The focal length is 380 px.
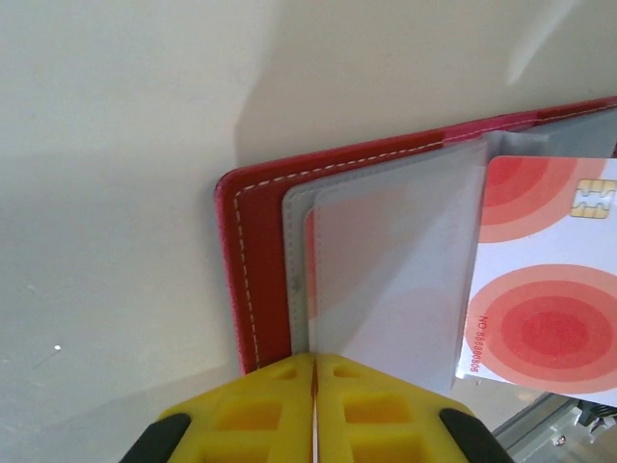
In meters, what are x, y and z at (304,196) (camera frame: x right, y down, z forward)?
(-0.001, -0.007, 0.076)

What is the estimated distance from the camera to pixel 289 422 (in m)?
0.061

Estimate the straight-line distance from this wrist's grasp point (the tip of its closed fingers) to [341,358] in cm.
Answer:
1.2

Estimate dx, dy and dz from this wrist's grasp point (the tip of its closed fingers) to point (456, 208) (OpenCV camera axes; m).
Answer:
(0.039, -0.041, 0.010)

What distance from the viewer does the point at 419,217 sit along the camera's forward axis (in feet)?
0.317

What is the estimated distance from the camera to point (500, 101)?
10.5cm

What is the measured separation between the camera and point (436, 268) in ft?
0.354

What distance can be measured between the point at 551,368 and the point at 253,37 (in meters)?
0.126

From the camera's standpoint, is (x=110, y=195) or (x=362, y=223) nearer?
(x=110, y=195)

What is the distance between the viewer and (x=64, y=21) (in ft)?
0.165

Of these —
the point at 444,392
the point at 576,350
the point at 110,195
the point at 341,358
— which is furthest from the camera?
the point at 444,392

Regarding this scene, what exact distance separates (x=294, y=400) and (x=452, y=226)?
6.5 centimetres

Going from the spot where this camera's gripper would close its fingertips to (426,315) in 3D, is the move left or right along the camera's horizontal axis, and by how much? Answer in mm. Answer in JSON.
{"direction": "right", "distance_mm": 34}

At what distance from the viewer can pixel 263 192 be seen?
0.236 ft

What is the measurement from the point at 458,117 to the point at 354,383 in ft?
0.232

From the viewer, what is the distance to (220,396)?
0.070m

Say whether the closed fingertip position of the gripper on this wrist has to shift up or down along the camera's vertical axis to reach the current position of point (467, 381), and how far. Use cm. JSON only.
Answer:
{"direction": "down", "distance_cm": 3.2}

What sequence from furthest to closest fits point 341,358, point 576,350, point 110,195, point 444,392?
point 444,392 → point 576,350 → point 341,358 → point 110,195

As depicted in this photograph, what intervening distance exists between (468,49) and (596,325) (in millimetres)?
85

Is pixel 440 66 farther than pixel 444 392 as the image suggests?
No

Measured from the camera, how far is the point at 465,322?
0.422 ft

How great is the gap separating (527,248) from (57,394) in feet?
0.392

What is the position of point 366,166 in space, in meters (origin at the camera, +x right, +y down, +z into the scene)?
(0.013, -0.014, 0.084)

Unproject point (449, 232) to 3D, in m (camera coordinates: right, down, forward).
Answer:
(0.039, 0.001, 0.106)

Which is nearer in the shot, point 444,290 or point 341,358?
point 341,358

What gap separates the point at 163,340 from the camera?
77mm

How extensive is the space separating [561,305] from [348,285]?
0.068m
